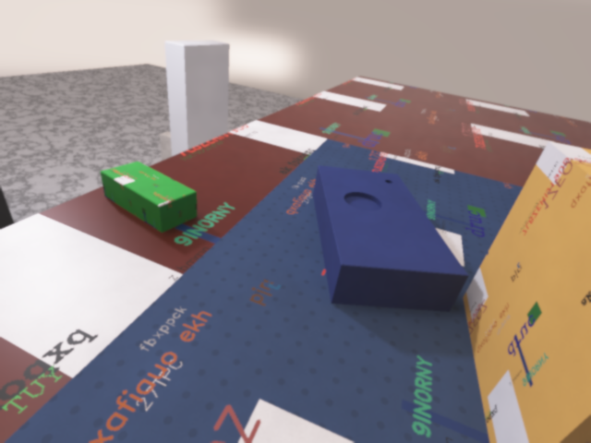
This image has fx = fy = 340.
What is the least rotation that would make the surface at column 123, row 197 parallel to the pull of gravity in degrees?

0 degrees

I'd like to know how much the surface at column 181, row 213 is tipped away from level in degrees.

90 degrees

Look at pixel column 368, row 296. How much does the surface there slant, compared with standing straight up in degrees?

0 degrees

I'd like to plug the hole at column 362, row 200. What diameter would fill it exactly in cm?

4 cm

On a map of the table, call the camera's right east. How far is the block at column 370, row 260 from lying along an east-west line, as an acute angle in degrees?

88 degrees

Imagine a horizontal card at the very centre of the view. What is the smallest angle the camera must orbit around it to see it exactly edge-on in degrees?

32 degrees

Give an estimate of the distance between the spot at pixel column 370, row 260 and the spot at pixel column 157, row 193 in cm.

19 cm

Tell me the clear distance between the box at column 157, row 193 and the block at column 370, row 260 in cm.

12 cm

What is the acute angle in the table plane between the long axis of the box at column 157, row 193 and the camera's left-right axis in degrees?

35 degrees

